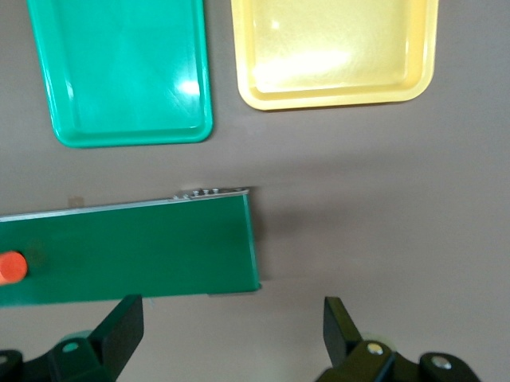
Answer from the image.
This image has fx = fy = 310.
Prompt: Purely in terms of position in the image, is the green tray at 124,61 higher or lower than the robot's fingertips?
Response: Higher.

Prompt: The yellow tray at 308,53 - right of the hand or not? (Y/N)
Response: Y.

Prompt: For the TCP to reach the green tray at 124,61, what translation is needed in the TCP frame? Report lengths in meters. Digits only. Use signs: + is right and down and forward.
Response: -0.188, -0.223, +0.333

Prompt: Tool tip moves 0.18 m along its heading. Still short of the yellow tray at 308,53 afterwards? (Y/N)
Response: Y.

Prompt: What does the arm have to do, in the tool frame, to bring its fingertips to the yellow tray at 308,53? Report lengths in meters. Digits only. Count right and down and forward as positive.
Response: +0.088, -0.226, +0.306

